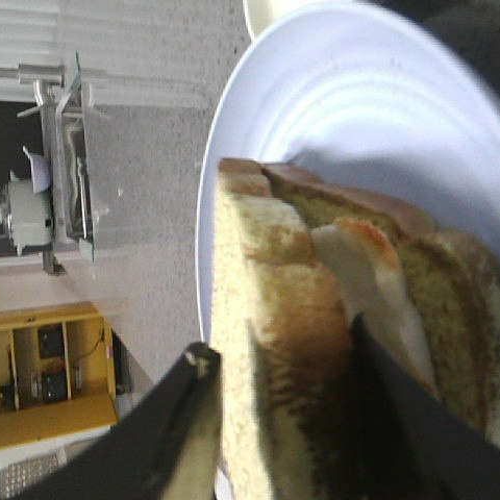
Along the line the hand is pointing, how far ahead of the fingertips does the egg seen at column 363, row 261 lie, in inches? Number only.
1.0
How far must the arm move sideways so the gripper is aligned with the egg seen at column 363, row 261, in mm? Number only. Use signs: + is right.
21
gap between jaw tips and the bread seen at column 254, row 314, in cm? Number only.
2.0
